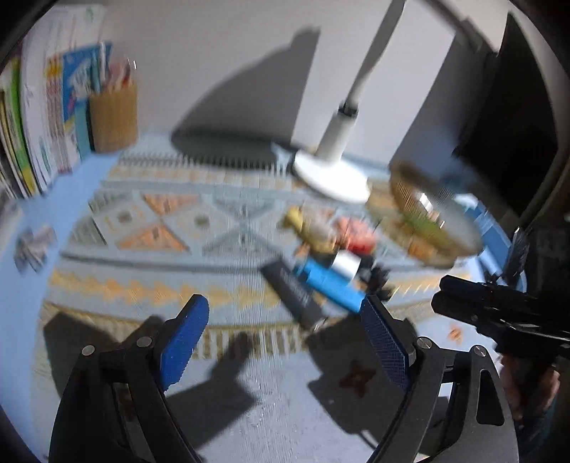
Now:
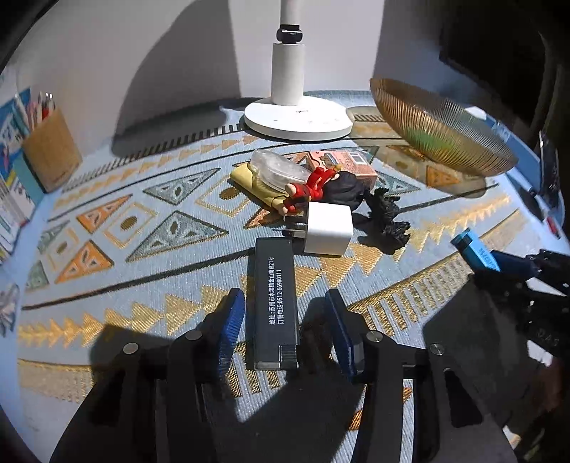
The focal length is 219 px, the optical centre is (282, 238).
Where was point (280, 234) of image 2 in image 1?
[313, 266]
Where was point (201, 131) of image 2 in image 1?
[257, 161]
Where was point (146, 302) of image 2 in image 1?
[222, 287]
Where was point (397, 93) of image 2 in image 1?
[409, 177]
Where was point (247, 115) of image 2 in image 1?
[297, 163]
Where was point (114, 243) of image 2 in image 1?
[188, 234]
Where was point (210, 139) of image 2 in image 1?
[266, 173]
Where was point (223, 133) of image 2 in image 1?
[275, 169]
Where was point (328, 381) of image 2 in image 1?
[332, 355]
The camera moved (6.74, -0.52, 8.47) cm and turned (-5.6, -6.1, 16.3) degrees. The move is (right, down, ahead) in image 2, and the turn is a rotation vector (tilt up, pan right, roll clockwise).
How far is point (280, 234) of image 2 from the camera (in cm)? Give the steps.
Same point in image 1: (313, 266)
Lens distortion: small
With the camera's turn undone = (313, 266) rotated by (5.6, 6.1, -16.3) degrees = (340, 232)
Shift in x = 340 − 280 = 60 px
Pixels from centre = 340 − 282 = 58 px
Depth = (focal length × move right − pixels from centre × move ahead) / shift = (219 × 6.74 − 58 × 8.47) / 60 = (1476.06 − 491.26) / 60 = 984.8 / 60 = 16.4 cm
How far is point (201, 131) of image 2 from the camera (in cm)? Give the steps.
Same point in image 1: (257, 161)
Lens distortion: too large to triangulate
Depth ≈ 26.3 cm
